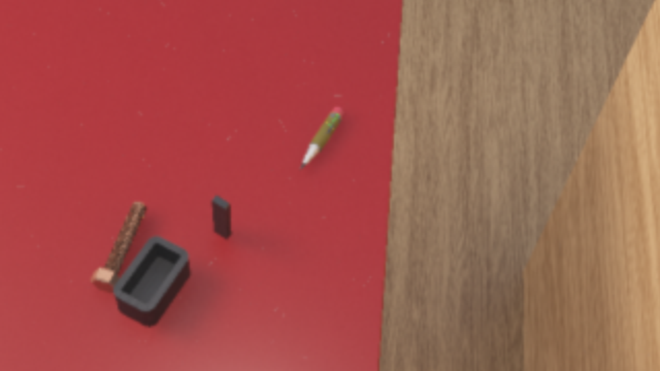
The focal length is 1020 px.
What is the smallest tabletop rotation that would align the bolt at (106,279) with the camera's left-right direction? about 74 degrees
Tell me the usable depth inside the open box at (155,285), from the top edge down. about 0.029 m
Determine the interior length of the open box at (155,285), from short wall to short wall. about 0.061 m
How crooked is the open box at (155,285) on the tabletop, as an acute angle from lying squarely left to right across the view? about 62 degrees
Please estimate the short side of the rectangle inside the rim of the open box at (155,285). about 0.030 m
